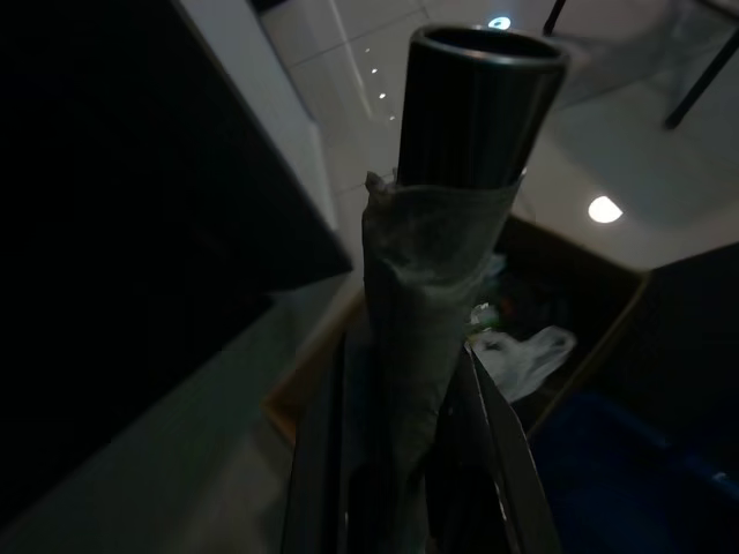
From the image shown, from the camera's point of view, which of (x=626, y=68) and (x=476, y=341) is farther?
(x=626, y=68)

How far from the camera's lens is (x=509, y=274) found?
706mm

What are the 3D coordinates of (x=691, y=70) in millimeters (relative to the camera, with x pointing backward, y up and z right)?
(-875, 396, 616)

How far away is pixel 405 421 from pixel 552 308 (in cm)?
64.3

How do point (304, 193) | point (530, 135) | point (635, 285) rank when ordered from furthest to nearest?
point (304, 193), point (635, 285), point (530, 135)

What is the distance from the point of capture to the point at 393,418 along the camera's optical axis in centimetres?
7.0

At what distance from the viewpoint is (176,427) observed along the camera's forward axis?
2.809 ft

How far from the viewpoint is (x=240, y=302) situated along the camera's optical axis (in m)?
0.846

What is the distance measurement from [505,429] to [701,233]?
89.2 cm

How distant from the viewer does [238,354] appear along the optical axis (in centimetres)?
88.3

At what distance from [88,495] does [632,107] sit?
4.098ft

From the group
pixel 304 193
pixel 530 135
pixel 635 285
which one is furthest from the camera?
pixel 304 193

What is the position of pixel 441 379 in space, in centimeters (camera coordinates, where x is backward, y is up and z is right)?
(-6.9, -1.5, 1.1)

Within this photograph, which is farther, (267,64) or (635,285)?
(267,64)

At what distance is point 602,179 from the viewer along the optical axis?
2.776 feet

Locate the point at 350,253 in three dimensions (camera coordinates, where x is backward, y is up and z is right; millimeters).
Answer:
(-903, 50, -33)

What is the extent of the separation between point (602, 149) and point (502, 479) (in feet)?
3.112

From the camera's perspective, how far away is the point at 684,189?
80.5cm

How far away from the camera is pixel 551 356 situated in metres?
0.626

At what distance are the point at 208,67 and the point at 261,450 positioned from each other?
600 mm

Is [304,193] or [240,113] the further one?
[304,193]

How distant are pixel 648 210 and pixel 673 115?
19.1 cm

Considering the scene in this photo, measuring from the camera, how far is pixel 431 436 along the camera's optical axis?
74mm
